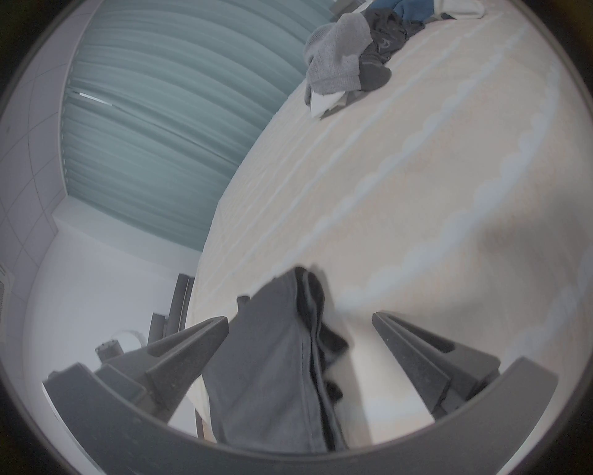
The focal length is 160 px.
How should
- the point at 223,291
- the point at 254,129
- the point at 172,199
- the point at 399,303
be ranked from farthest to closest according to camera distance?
the point at 172,199 > the point at 254,129 > the point at 223,291 > the point at 399,303

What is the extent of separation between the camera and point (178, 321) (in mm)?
1655

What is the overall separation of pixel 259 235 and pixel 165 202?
205.0cm

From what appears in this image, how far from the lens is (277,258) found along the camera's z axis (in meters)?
0.20

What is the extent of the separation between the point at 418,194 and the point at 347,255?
0.07m

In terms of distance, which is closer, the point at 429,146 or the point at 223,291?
the point at 429,146

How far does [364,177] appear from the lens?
13.4 cm

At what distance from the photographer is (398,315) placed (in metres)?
0.08

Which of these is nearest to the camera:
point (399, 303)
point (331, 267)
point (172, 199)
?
point (399, 303)

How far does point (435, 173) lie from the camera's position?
8.3 centimetres

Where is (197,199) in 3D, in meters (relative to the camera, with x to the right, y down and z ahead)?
(-1.133, -0.447, 1.641)

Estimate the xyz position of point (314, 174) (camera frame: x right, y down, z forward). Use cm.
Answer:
(2.4, -8.5, 20.5)

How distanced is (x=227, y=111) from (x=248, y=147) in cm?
36.7

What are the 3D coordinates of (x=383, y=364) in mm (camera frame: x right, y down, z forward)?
(51, 73, 72)

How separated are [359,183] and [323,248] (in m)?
0.07

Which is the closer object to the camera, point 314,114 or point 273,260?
point 273,260

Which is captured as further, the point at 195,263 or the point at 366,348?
the point at 195,263

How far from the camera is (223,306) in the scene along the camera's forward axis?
314 mm

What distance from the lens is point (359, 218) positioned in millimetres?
125

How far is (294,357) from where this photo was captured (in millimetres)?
114

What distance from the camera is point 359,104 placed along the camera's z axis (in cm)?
17.7

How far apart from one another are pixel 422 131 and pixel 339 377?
19.9cm

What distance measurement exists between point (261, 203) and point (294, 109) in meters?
0.42
